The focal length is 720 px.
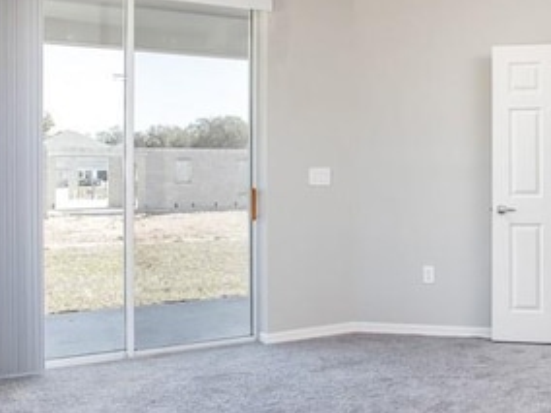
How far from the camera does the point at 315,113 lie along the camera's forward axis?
5.04m

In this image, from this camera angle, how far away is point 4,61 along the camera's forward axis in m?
4.08

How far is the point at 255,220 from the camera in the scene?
4.94 meters

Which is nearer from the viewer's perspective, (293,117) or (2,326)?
(2,326)

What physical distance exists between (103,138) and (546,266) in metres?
2.97

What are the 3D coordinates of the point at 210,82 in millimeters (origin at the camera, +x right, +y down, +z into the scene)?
(-423, -823, 4794)

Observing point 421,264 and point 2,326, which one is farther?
point 421,264

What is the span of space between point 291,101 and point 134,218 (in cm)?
132

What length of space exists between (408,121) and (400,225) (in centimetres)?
75

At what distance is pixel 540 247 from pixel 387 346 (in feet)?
3.99

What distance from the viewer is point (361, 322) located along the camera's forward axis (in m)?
5.21

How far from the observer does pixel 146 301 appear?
4.67 metres

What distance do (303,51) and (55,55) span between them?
1.64m

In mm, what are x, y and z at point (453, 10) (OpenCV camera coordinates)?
(1250, -1378, 4984)

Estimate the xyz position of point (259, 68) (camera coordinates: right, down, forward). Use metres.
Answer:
(-0.11, -0.94, 4.92)

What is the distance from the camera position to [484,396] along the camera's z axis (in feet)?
12.0

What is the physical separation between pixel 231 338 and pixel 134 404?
1314 millimetres

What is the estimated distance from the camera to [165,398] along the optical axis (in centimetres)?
375

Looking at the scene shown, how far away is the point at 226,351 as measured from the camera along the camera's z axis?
4666 mm

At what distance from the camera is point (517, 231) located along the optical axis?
4.79 m
